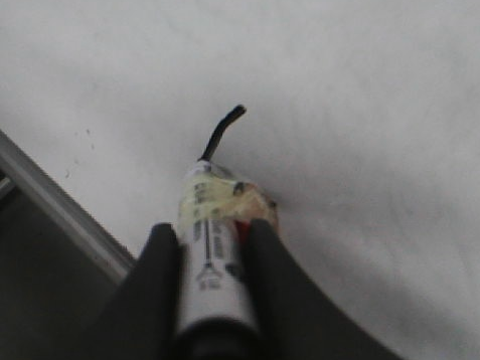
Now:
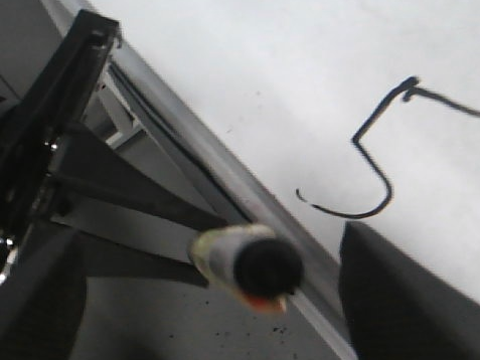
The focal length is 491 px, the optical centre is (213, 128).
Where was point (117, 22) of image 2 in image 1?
moved
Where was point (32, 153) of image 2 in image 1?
moved
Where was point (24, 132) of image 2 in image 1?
moved
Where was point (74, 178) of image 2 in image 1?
moved
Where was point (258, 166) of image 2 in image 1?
[101, 215]
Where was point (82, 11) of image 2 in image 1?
moved
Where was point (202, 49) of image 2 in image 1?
[24, 81]
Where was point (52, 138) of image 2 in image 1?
moved
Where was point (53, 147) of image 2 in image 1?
moved
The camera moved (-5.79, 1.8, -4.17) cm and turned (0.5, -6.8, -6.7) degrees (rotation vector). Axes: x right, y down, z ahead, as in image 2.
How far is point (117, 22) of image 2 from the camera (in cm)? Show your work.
Match in image 1: it moved, so can't triangulate
Depth ≈ 21.2 cm
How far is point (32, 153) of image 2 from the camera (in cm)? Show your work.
Match in image 1: it moved, so can't triangulate
Depth ≈ 18.5 cm
